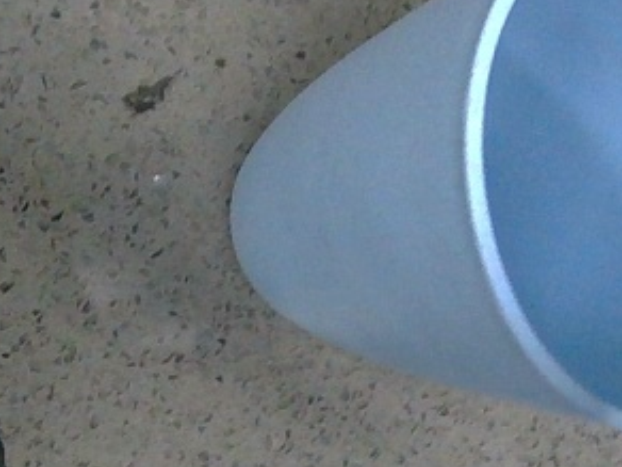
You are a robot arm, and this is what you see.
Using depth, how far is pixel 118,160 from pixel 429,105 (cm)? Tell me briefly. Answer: Going straight from pixel 118,160 to pixel 429,105 covers 9.4 cm.
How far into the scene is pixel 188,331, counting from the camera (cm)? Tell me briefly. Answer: From the lens, pixel 188,331 is about 19.6 cm away.
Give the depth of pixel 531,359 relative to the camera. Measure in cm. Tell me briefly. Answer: Measured from the camera, pixel 531,359 is 11.2 cm away.
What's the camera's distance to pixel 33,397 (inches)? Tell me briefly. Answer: In camera coordinates, pixel 33,397 has a depth of 7.0 in.
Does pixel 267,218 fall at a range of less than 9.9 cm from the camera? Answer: No.
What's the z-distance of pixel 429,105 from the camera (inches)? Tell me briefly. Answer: Pixel 429,105 appears at a camera distance of 4.7 in.
